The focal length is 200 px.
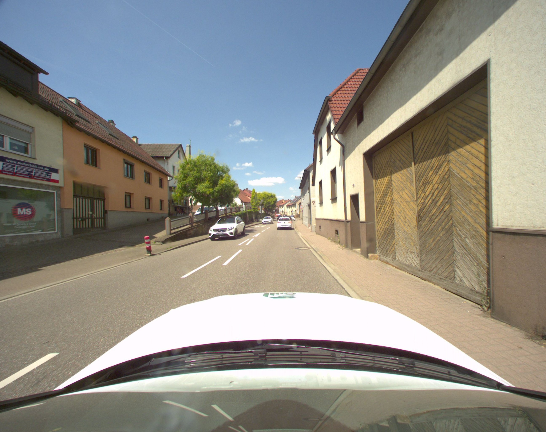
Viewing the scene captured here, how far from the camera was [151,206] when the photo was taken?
71.1 feet

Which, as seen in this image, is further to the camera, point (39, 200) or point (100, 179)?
point (100, 179)

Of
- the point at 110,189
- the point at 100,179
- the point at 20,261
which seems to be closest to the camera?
the point at 20,261

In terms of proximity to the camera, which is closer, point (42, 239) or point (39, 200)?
point (42, 239)

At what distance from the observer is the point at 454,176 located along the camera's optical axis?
365cm

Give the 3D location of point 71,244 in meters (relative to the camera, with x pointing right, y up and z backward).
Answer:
(-10.46, -1.48, -10.42)

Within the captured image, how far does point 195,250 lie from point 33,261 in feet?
17.7

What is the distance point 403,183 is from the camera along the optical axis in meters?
5.15

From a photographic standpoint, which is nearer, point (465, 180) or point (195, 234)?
point (465, 180)

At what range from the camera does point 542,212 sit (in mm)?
2177

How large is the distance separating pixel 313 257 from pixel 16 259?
35.3 ft

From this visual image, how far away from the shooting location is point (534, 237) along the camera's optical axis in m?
2.25

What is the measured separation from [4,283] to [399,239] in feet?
33.7

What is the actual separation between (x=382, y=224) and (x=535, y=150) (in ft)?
13.7

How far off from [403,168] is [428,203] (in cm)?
120

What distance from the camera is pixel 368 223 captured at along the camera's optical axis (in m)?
6.73

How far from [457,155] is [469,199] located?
2.64ft

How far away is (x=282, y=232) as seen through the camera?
19443 millimetres

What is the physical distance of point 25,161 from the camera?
951 centimetres

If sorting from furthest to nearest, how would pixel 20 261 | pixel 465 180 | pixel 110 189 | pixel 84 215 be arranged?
pixel 110 189 > pixel 84 215 > pixel 20 261 > pixel 465 180

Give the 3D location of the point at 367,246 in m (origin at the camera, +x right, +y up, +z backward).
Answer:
(2.97, -1.04, -6.72)

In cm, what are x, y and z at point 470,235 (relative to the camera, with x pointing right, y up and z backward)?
(318, -33, -336)

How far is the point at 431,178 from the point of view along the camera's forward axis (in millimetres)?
4202
